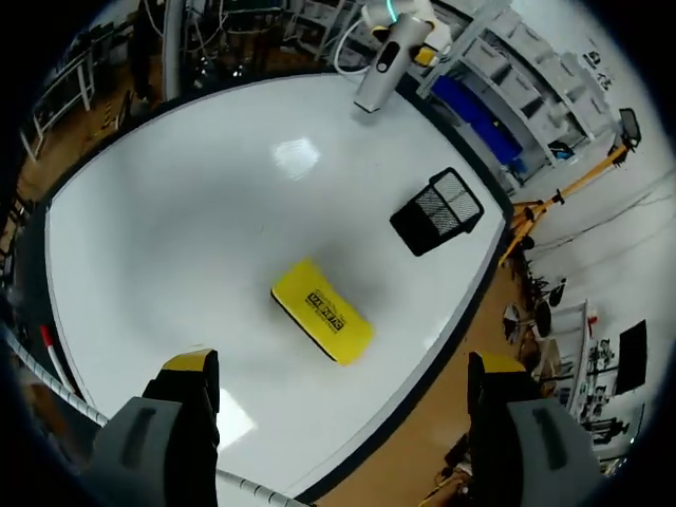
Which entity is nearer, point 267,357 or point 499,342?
point 267,357

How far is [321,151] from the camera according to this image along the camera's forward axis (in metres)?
0.317

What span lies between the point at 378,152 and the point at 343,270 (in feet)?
0.770

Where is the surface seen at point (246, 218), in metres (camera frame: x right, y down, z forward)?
(-0.114, -0.048, 0.242)

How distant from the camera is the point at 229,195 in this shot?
0.243m

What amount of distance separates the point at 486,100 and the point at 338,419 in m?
2.444

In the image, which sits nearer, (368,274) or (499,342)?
(368,274)

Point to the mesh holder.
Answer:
(435, 211)

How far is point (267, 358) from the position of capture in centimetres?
20.1

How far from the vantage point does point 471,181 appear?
46.5 centimetres

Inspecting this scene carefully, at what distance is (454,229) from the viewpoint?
0.237 m

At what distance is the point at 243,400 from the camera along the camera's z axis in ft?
0.576

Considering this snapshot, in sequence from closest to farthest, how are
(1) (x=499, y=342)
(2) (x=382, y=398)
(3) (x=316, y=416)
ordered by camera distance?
(3) (x=316, y=416)
(2) (x=382, y=398)
(1) (x=499, y=342)

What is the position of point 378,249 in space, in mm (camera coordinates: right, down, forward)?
(46, -12, 292)

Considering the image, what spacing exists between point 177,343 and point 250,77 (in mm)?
506

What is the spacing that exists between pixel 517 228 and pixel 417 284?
5.561 ft

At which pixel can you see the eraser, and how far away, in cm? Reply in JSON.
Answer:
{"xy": [322, 308], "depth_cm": 21.3}

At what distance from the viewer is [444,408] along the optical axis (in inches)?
42.25

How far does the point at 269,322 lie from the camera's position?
0.706 feet
